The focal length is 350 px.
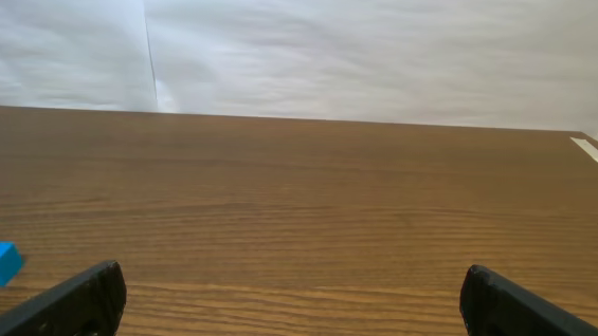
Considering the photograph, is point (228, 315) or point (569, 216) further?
point (569, 216)

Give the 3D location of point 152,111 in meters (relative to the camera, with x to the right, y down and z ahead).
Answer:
(-0.267, -0.103, 0.628)

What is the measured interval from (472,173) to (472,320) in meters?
0.47

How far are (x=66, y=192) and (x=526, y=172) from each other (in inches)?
25.00

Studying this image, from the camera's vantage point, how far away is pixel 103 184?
0.43 metres

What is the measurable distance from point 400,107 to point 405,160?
144mm

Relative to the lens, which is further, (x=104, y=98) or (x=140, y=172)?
(x=104, y=98)

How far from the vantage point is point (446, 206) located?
1.440 ft

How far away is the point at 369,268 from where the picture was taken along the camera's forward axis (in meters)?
0.34

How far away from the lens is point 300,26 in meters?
0.56

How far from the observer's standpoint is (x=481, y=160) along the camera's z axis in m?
0.55

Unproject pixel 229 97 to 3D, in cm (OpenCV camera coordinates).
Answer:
(-12.5, -12.5, 61.9)

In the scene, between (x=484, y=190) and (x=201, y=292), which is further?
(x=484, y=190)

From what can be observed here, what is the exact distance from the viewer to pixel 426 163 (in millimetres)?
531

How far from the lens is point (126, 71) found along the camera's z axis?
58.9cm

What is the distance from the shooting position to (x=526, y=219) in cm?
42.6

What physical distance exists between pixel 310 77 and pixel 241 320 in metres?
0.44

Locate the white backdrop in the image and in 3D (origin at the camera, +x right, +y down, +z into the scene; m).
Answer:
[378,44], at (0.131, -0.204, 0.580)
